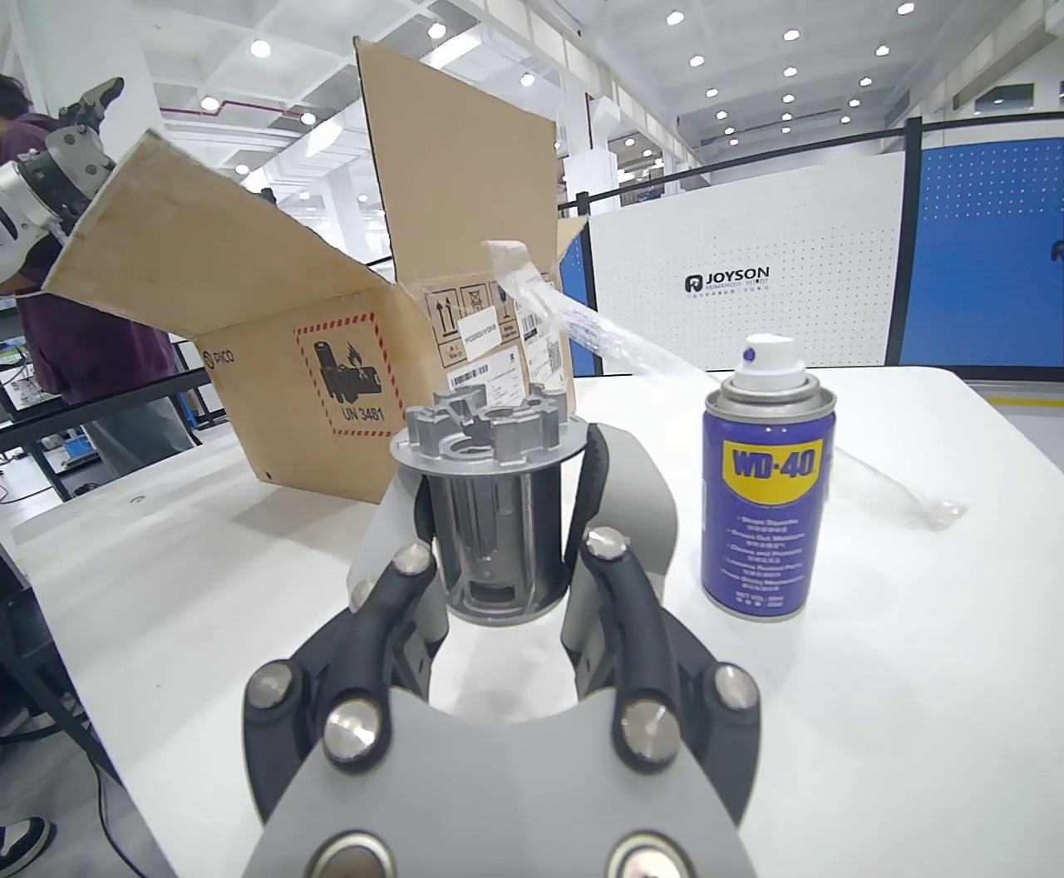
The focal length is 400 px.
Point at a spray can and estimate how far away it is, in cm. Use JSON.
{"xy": [770, 419], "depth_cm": 13.5}
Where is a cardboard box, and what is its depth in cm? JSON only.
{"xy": [316, 352], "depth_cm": 28.8}
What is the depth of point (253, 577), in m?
0.28
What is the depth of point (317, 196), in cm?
510.7
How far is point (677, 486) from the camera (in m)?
0.28
